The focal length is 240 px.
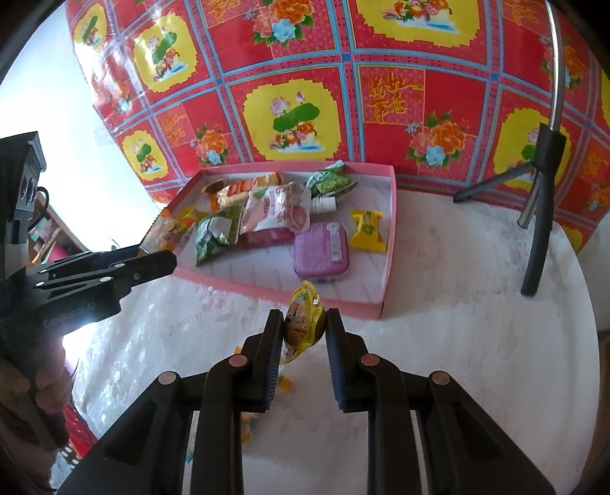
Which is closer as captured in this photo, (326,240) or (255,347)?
(255,347)

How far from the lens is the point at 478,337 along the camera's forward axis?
5.56 inches

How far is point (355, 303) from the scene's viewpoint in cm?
15.2

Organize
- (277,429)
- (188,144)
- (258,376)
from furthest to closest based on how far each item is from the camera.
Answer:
(188,144) > (277,429) > (258,376)

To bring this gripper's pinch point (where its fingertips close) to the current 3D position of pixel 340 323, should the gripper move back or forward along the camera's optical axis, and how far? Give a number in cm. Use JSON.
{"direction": "back", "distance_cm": 3.1}

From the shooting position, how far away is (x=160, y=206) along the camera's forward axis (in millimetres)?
431

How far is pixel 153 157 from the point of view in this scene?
32.2cm

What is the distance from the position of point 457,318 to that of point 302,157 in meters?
0.242

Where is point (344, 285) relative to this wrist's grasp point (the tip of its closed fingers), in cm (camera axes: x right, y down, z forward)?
(3.1, -1.1, 6.4)

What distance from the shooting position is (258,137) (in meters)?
0.262

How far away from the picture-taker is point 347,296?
0.186m

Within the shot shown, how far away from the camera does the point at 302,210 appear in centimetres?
22.7

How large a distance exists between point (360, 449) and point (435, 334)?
0.337 feet

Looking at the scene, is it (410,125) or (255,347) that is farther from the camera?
(410,125)

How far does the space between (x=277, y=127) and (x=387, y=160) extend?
5.25 inches

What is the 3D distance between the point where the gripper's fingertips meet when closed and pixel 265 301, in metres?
0.078

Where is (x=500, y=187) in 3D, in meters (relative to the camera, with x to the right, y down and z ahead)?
(0.238, -0.082, 0.204)

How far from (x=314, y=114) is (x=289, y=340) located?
22.4 cm

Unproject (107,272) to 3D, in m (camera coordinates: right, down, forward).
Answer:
(-0.113, 0.010, 0.097)

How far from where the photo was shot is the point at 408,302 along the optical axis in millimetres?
175

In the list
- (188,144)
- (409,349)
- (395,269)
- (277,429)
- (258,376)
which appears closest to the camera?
(258,376)

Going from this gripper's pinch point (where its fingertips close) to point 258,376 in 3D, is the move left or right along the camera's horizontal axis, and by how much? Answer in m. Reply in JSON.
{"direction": "left", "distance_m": 0.017}

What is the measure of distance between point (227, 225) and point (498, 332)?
269 millimetres

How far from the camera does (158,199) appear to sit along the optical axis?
0.414 meters

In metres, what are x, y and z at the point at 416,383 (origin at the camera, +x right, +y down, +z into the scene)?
(0.037, 0.044, 0.064)

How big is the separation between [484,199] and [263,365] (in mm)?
303

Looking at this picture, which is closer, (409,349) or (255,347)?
(255,347)
